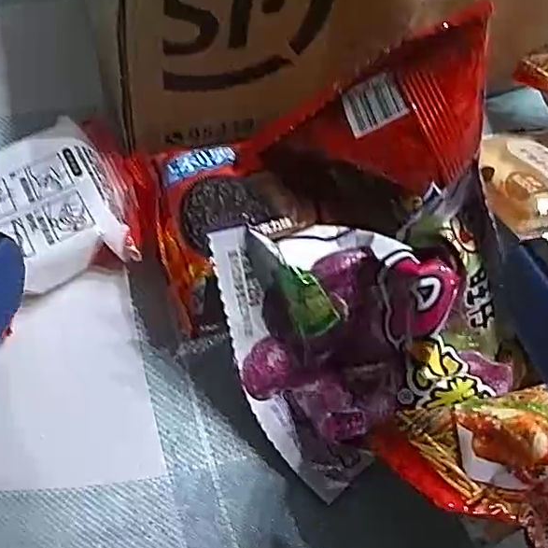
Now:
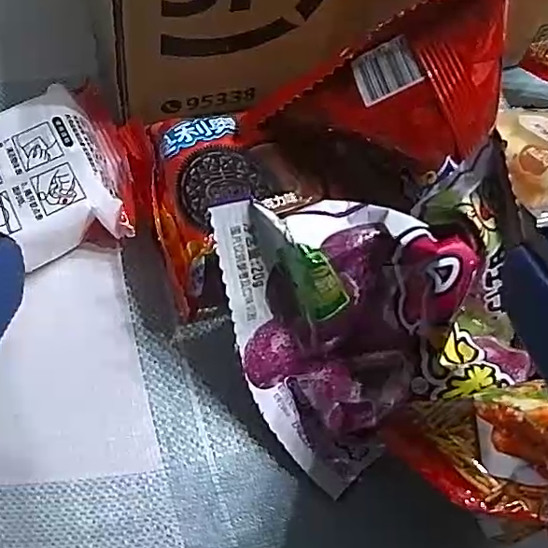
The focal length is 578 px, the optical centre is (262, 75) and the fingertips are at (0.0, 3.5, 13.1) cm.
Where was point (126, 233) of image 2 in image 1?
[132, 257]
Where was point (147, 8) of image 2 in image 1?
[149, 48]
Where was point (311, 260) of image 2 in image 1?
[302, 281]
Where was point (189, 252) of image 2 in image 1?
[191, 274]
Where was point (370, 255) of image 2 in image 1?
[357, 276]
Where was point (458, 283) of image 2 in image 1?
[440, 301]
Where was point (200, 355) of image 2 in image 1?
[201, 369]
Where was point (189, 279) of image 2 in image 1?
[191, 299]
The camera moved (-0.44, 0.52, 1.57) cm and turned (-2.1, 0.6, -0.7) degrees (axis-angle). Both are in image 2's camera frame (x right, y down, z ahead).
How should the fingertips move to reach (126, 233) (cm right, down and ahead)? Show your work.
Same point in image 1: (132, 257)
Lens distortion: too large to triangulate
Estimated depth: about 22.3 cm
Right of the camera: about -5.5 cm
Down from the camera: about 6.4 cm
From the fingertips = (right, down, depth) - fingertips = (-5.5, 6.4, 22.3) - (0.0, 3.5, 13.1) = (-5.5, 2.9, 9.2) cm
Between the fingers? no
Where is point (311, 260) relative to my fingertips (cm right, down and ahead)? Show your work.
Same point in image 1: (302, 281)
Lens distortion: small
With the camera's turn undone = (302, 281) rotated by (2.1, -0.6, 0.7) degrees = (293, 258)
Disparity in x = 293 - 311 = -18 px
Pixels from centre = 293 - 262 = 31 px
Depth = (focal length * move right - pixels from centre * move ahead) / disparity = (578 * (-0.44) - 31 * 1.57) / (-18) = (-254.32 - 48.67) / (-18) = -302.99 / (-18) = 16.8 cm
Right of the camera: about 1.5 cm
Down from the camera: about 5.6 cm
From the fingertips = (right, down, depth) - fingertips = (1.5, 5.6, 16.8) - (0.0, 3.5, 13.1) = (1.5, 2.1, 3.7) cm
Between the fingers? no
